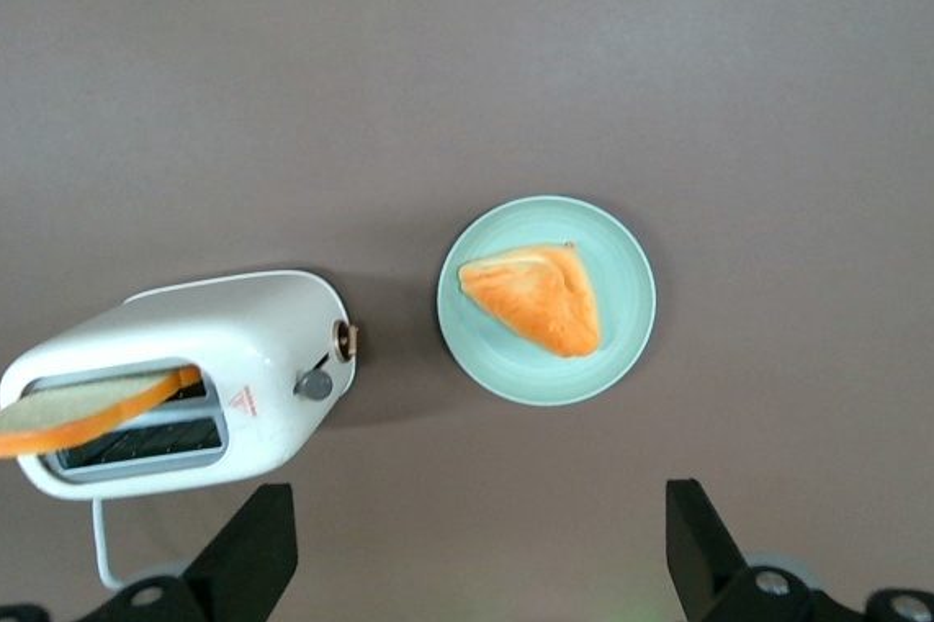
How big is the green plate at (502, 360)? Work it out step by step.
True size ≈ 20.1 cm
Edge pixels: (437, 301), (655, 301)
Size in the image = 655 − 437 = 218 px
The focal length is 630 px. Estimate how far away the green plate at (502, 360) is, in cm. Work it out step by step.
Depth = focal length × true size / size in the image = 630 × 20.1 / 218 = 58.1 cm
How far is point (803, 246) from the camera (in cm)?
58.3
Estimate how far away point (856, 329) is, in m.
0.600
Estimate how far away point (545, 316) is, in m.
0.558
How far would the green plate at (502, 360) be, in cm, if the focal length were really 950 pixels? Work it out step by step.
Depth = focal length × true size / size in the image = 950 × 20.1 / 218 = 87.6 cm
